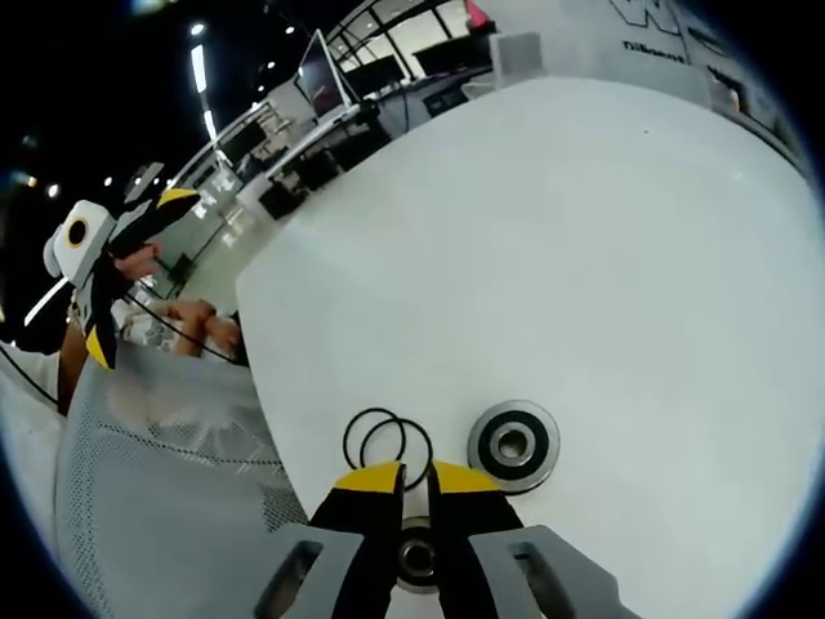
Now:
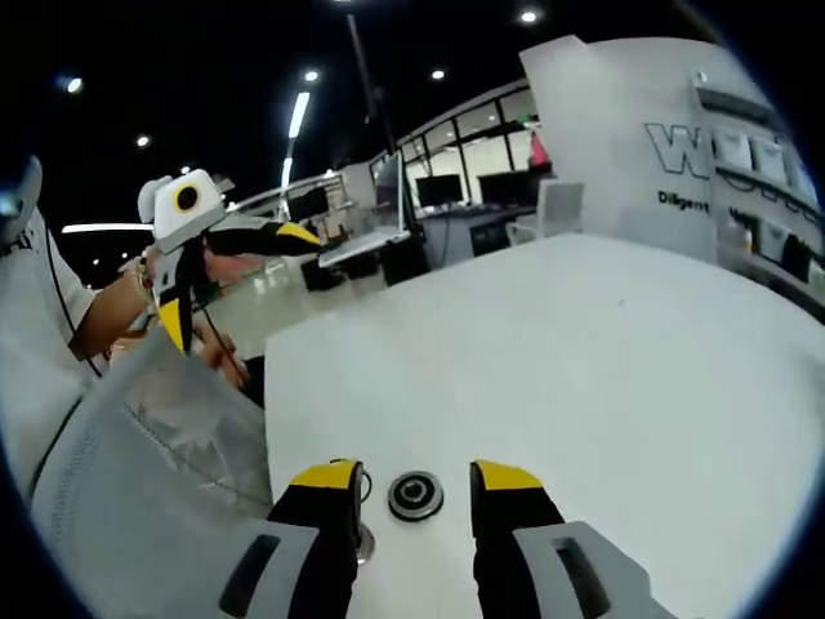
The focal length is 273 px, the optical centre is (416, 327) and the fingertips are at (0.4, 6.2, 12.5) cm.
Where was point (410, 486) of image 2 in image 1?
[506, 436]
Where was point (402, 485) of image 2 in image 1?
[491, 434]
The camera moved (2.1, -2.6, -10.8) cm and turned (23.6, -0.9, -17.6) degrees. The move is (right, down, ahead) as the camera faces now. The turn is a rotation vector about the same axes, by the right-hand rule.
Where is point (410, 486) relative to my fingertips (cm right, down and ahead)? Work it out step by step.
Match in image 1: (506, 436)
Lens distortion: significant, but it mostly cancels in the depth
Without the rotation = (506, 436) rotated by (-23.6, 0.9, 17.6) degrees = (471, 639)
Disparity in y = 639 − 486 = 153 px
Pixels from centre = 639 − 327 = 312 px
Depth = (focal length × move down − pixels from centre × move ahead) ÷ disparity = (273 × (-2.6) − 312 × (-10.8)) ÷ 153 = (-709.8 − (-3369.6)) ÷ 153 = 2659.8 ÷ 153 = 17.4 cm
Right of the camera ≈ -0.4 cm
Down from the camera ≈ 11.5 cm
Offset = (right, down, depth) − fingertips = (-0.4, 11.5, 17.4) − (0.4, 6.2, 12.5) = (-0.8, 5.3, 4.9) cm
If I closed now, would that point be between the fingertips? no
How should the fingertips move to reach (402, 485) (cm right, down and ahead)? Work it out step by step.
Match in image 1: (491, 434)
Lens distortion: significant, but it mostly cancels in the depth
Without the rotation = (491, 434) rotated by (-23.6, 0.9, 17.6) degrees = (452, 628)
Disparity in y = 628 − 485 = 143 px
Pixels from centre = 628 − 327 = 301 px
Depth = (focal length × move down − pixels from centre × move ahead) ÷ disparity = (273 × (-2.6) − 301 × (-10.8)) ÷ 143 = (-709.8 − (-3250.8)) ÷ 143 = 2541 ÷ 143 = 17.8 cm
Right of the camera ≈ -1.0 cm
Down from the camera ≈ 11.7 cm
Offset = (right, down, depth) − fingertips = (-1.0, 11.7, 17.8) − (0.4, 6.2, 12.5) = (-1.4, 5.5, 5.3) cm
If I closed now, would that point be between the fingertips? no
